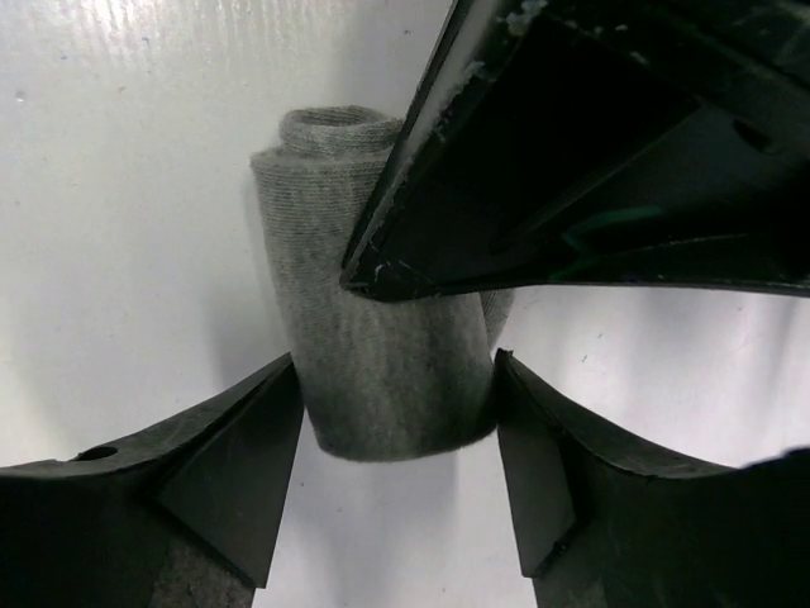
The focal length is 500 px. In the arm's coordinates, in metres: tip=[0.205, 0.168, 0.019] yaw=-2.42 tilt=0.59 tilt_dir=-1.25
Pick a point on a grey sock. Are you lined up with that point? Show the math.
Grey sock: pixel (395, 376)
Where the gripper would land: (397, 363)
Gap right in the picture ≈ -0.006 m
Gap up in the picture ≈ 0.010 m, ignoring height (the point only appears below the landing spot because of the viewpoint)
Picture right, in the arm's axes = (cos(yaw), sin(yaw)) = (cos(-2.42), sin(-2.42)) = (-0.751, -0.661)
Picture up, in the arm's axes = (-sin(yaw), cos(yaw)) = (0.661, -0.751)
Move = gap right × picture right + gap up × picture up = -0.006 × (-0.751, -0.661) + 0.010 × (0.661, -0.751) = (0.011, -0.004) m
Goal = tip + move = (0.205, 0.168) + (0.011, -0.004) = (0.216, 0.164) m
Distance to move = √(0.011² + (-0.004)²) = 0.012 m
Lined up (within 0.02 m)? 0.012 < 0.02, so yes
